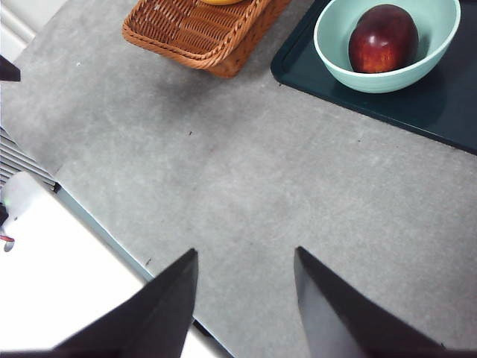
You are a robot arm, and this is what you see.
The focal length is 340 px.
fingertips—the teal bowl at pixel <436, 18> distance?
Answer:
12 in.
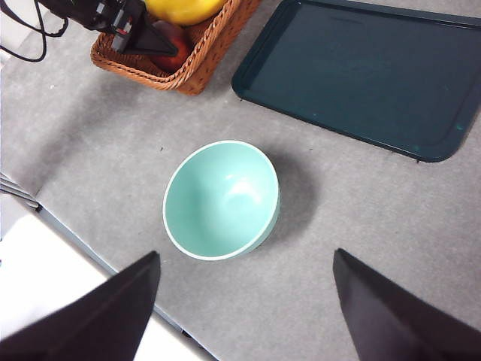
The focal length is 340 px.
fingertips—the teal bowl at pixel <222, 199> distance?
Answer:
10 in.
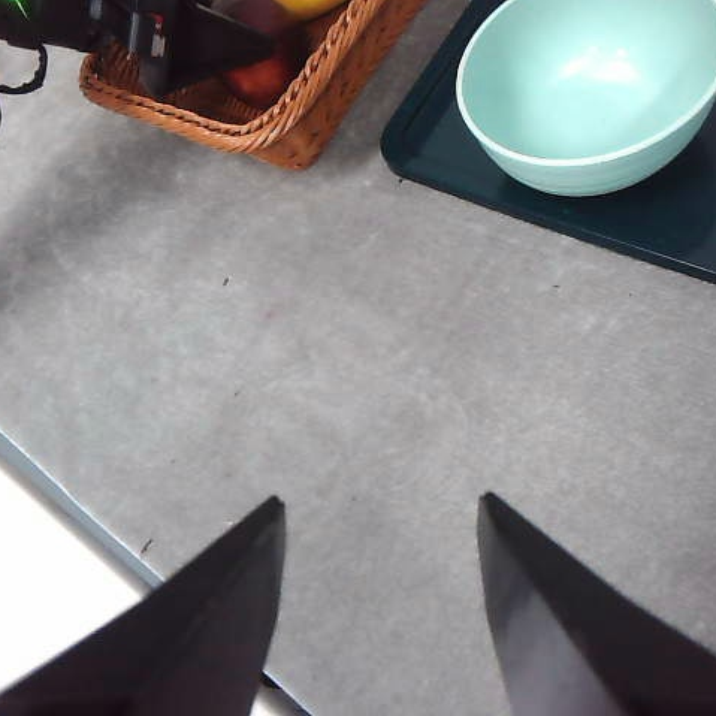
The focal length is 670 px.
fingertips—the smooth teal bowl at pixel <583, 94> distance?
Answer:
12 in.
